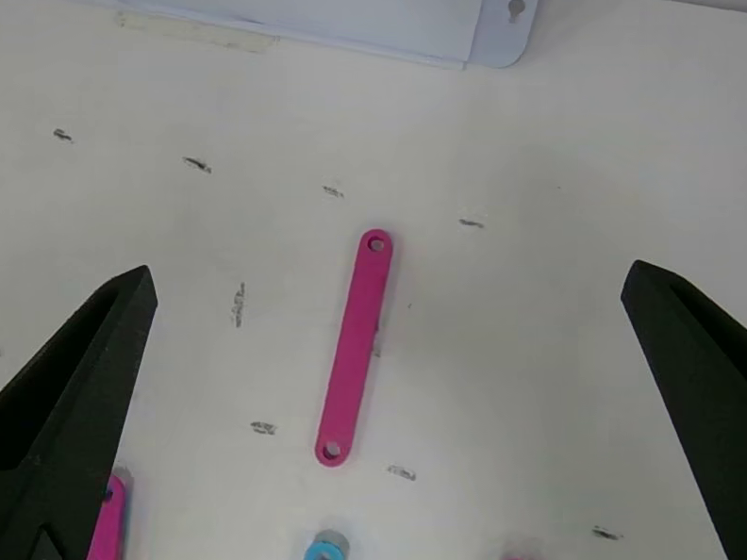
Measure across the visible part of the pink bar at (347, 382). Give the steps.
Physical size ≈ 12.9 cm
Endpoints: (329, 466), (380, 229)
Size in pixels = √((380 - 329)² + (466 - 229)²) = 242 px
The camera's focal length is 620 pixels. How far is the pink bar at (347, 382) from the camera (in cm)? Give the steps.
Distance = focal length · physical size / size in pixels = 620 · 12.9 / 242 = 33.0 cm
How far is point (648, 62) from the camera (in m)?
0.337
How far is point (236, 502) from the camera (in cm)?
32.6
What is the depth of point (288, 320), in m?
0.339
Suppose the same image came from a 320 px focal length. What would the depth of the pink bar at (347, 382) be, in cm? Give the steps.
Distance = focal length · physical size / size in pixels = 320 · 12.9 / 242 = 17.1 cm
